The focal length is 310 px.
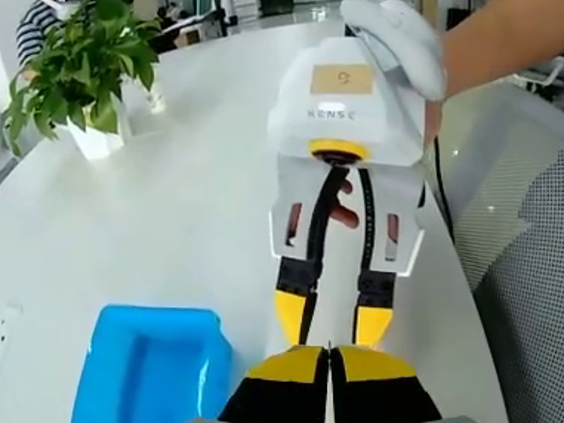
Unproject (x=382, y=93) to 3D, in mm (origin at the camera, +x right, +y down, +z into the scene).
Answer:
(38, -46, 110)

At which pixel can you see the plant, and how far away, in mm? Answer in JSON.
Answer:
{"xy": [85, 70], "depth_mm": 416}

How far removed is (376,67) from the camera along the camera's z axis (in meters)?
0.113

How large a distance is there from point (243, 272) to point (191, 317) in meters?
0.096

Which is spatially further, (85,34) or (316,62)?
(85,34)

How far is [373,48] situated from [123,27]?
1.893 ft

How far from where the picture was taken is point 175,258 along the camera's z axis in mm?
350

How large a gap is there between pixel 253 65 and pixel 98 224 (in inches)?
27.74

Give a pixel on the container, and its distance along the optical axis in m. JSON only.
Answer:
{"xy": [144, 389], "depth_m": 0.231}

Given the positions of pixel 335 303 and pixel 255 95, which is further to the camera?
pixel 255 95

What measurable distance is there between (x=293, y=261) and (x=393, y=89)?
0.115m

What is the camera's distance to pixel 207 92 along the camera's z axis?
30.83 inches

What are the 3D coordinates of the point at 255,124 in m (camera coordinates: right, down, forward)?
(-0.052, -0.161, 0.569)

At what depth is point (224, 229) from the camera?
369 millimetres

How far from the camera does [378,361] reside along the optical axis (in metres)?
0.090

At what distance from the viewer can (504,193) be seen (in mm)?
256

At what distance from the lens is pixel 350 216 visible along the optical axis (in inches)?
9.04

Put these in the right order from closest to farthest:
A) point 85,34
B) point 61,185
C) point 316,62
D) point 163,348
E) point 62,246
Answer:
1. point 316,62
2. point 163,348
3. point 62,246
4. point 85,34
5. point 61,185

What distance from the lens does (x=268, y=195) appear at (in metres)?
0.402
